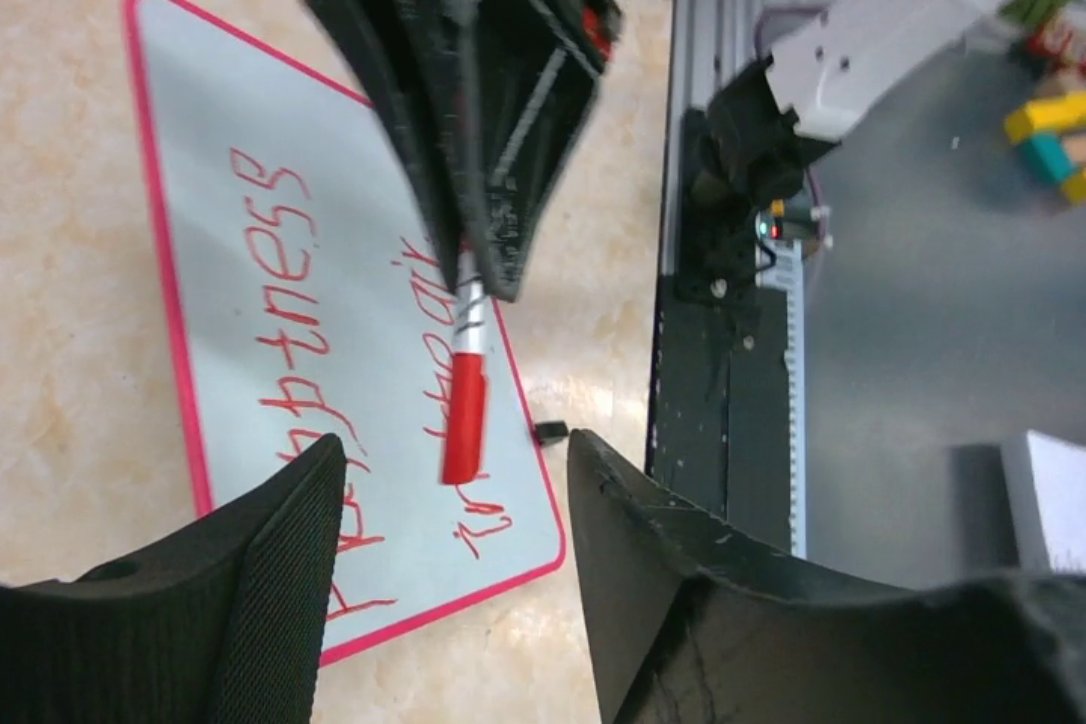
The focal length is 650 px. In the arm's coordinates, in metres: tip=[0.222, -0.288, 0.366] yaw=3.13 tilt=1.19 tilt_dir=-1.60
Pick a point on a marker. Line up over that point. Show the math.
Marker: pixel (466, 411)
Going straight down, the gripper lands at: (447, 483)
Error right in the image ≈ 0.006 m
Error up in the image ≈ 0.022 m
Image right, in the arm's axes = (cos(yaw), sin(yaw)) = (cos(3.13), sin(3.13)) = (-1.000, 0.012)
Image up, in the arm's axes = (-sin(yaw), cos(yaw)) = (-0.012, -1.000)
Move = error right × image right + error up × image up = 0.006 × (-1.000, 0.012) + 0.022 × (-0.012, -1.000) = (-0.006, -0.022) m
Target = tip + move = (0.222, -0.288) + (-0.006, -0.022) = (0.216, -0.310) m
Length of the move = √((-0.006)² + (-0.022)²) = 0.023 m
Lined up before the move (within 0.02 m)? 0.023 ≥ 0.02, so no
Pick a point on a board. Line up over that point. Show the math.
Board: pixel (311, 308)
Going straight down, the gripper lands at: (447, 483)
Error right in the image ≈ -0.070 m
Error up in the image ≈ 0.110 m
Image right, in the arm's axes = (cos(yaw), sin(yaw)) = (cos(3.13), sin(3.13)) = (-1.000, 0.012)
Image up, in the arm's axes = (-sin(yaw), cos(yaw)) = (-0.012, -1.000)
Move = error right × image right + error up × image up = -0.070 × (-1.000, 0.012) + 0.110 × (-0.012, -1.000) = (0.069, -0.111) m
Target = tip + move = (0.222, -0.288) + (0.069, -0.111) = (0.291, -0.399) m
Length of the move = √(0.069² + (-0.111)²) = 0.131 m
Lined up before the move (within 0.02 m)? 0.131 ≥ 0.02, so no
